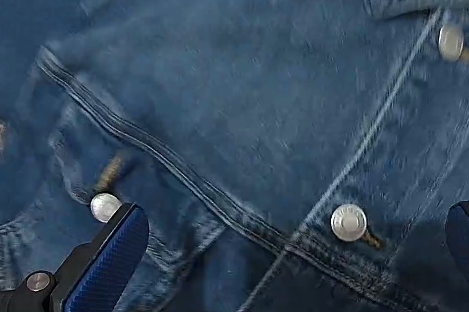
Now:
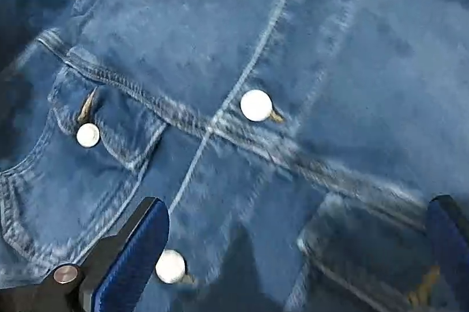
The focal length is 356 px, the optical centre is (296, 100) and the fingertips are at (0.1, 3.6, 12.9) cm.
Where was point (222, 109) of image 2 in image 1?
[305, 223]
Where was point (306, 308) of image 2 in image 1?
out of view
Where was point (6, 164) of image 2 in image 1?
out of view
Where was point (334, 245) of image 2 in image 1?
out of view
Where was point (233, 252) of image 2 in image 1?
out of view
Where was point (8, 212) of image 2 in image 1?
[1, 282]
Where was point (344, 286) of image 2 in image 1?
out of view
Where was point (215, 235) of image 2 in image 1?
out of view
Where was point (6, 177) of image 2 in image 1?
[0, 235]
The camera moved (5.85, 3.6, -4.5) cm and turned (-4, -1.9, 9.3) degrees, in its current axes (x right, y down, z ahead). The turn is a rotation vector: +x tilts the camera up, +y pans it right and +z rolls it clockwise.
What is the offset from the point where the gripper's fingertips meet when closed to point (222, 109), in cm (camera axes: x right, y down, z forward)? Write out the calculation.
Match in image 1: (305, 223)
Lens distortion: small
Without the rotation = (305, 223) rotated by (4, 1.9, -9.3) degrees = (334, 192)
Disparity in x = 334 - 222 = 112 px
Pixels from centre = 334 - 296 = 38 px
Depth = (focal length × move right - pixels from centre × move ahead) / disparity = (356 × 5.85 - 38 × (-4.5)) / 112 = (2082.6 - (-171)) / 112 = 2253.6 / 112 = 20.1 cm
Right of the camera = (x - centre x) × depth / focal length = (222 - 296) × 20.1 / 356 = -4.2 cm
Down from the camera = (y - centre y) × depth / focal length = (109 - 100) × 20.1 / 356 = 0.5 cm
From the fingertips = (right, down, depth) - fingertips = (-4.2, 0.5, 20.1) - (0.1, 3.6, 12.9) = (-4.3, -3.1, 7.2) cm
Is that point where the fingertips would close? no
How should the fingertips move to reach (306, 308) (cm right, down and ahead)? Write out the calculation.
Match in image 1: out of view, so can't triangulate
Estimated depth ≈ 15.3 cm
Right of the camera ≈ 0.5 cm
Down from the camera ≈ 10.2 cm
From the fingertips = (right, down, depth) - fingertips = (0.5, 10.2, 15.3) - (0.1, 3.6, 12.9) = (0.4, 6.6, 2.4) cm
Is that point where the fingertips would close? no
